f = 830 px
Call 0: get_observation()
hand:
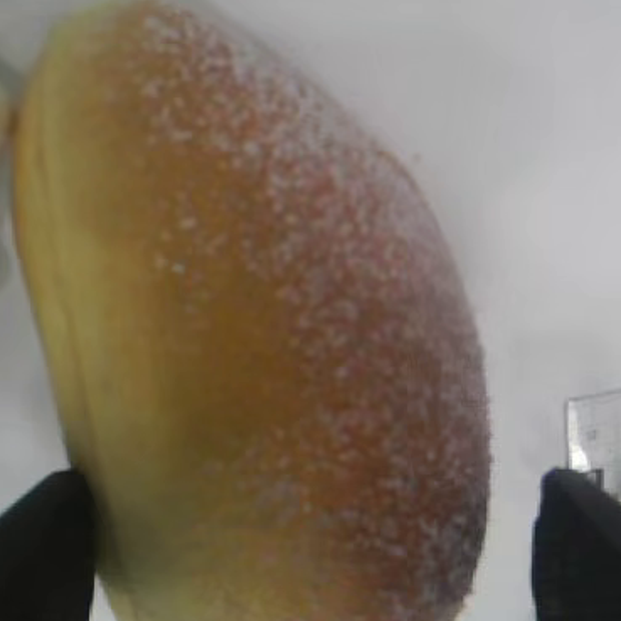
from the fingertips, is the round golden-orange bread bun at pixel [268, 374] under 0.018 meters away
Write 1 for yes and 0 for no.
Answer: 0
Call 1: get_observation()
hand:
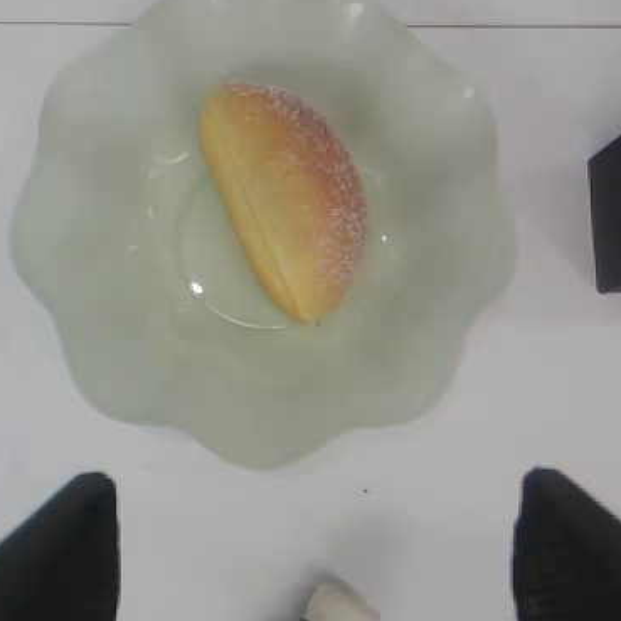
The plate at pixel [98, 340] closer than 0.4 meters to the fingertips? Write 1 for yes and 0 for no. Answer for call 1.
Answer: 1
